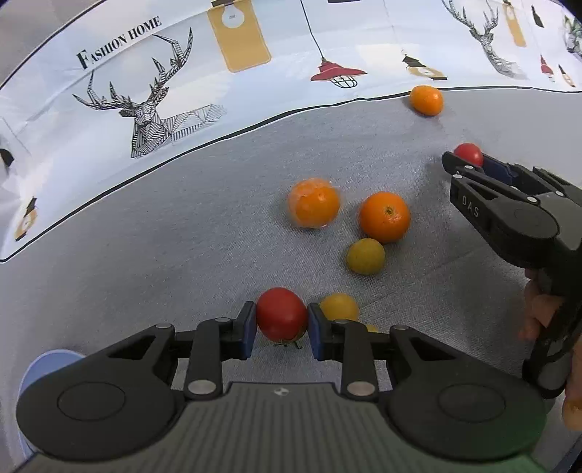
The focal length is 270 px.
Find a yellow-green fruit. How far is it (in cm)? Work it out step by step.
Pixel: (365, 255)
Opposite edges: (346, 252), (384, 260)
Span in pixels = √((384 − 346)² + (260 − 252)²) = 39 px
Physical span ≈ 2.7 cm
Depth = focal length × physical span / span in pixels = 270 × 2.7 / 39 = 18.7 cm
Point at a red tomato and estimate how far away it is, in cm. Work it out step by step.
Pixel: (282, 314)
Opposite edges: (277, 344), (286, 288)
Span in pixels = √((286 − 277)² + (344 − 288)²) = 57 px
Physical span ≈ 3.1 cm
Depth = focal length × physical span / span in pixels = 270 × 3.1 / 57 = 14.7 cm
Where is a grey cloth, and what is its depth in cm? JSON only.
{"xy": [181, 237], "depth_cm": 21.4}
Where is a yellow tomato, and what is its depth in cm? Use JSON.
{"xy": [339, 307], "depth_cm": 16.1}
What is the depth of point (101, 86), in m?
0.263
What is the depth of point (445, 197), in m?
0.203
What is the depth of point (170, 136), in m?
0.270
